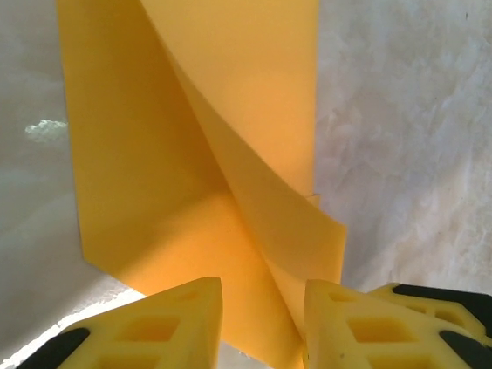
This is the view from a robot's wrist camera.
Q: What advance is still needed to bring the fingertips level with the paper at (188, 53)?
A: 41mm
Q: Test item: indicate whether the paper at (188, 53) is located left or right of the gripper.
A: Left
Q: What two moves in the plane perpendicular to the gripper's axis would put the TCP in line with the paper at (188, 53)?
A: Left 24mm / up 58mm
